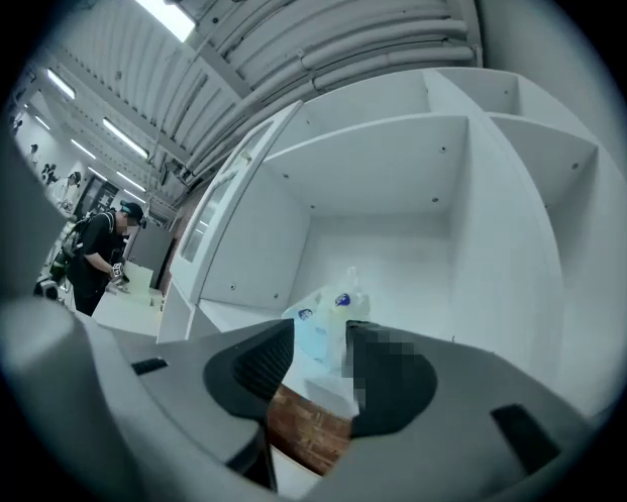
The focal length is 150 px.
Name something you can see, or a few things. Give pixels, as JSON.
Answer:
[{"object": "pack", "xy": [320, 315]}]

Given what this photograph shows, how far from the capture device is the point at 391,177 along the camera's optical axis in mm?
249

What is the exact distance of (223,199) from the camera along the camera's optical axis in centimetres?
28.5

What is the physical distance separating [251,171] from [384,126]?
261mm

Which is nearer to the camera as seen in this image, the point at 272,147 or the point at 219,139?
the point at 272,147

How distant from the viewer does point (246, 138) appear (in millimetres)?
481

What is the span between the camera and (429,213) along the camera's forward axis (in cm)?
29.7

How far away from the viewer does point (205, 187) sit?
1.943m

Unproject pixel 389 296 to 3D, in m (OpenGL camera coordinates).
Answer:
(0.160, -0.097, -0.296)

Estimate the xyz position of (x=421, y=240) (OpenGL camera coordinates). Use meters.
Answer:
(0.241, 0.022, -0.296)

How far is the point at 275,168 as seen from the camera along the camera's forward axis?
0.310m

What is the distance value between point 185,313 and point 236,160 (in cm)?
52.9

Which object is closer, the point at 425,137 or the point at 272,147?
the point at 425,137

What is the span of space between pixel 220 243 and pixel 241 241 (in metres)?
0.044

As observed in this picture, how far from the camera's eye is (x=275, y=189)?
1.131 feet

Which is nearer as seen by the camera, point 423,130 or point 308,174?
point 423,130

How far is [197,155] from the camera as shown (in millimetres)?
1550

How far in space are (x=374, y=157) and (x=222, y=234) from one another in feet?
0.983
